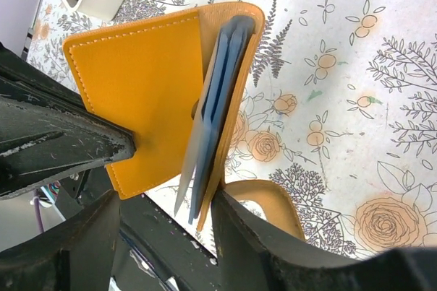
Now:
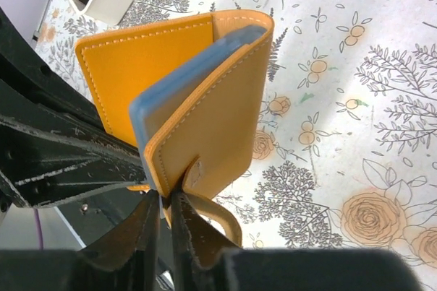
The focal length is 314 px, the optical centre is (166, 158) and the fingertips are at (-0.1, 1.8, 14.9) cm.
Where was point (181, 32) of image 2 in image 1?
[169, 28]
